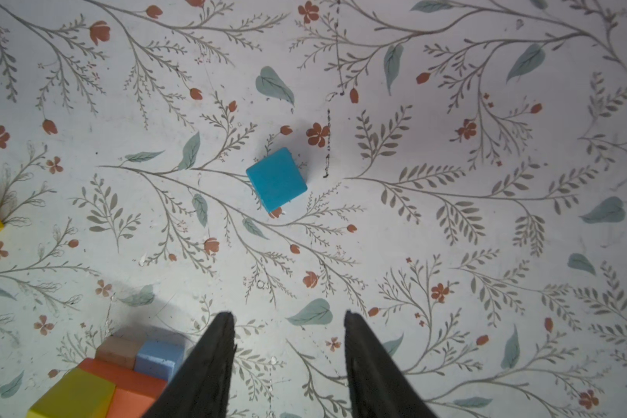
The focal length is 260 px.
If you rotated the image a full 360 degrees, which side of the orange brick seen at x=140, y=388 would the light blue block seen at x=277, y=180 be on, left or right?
right
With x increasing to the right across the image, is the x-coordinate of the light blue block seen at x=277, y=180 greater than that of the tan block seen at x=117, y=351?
yes
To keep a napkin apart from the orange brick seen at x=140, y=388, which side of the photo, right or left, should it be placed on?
right
